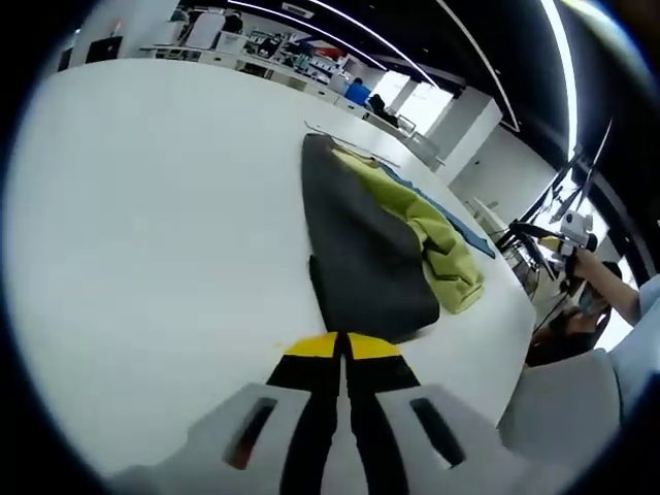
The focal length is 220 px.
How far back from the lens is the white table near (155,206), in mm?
112 mm.
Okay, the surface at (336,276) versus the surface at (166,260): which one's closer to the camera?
The surface at (166,260).
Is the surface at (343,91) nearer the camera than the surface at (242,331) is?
Nope.
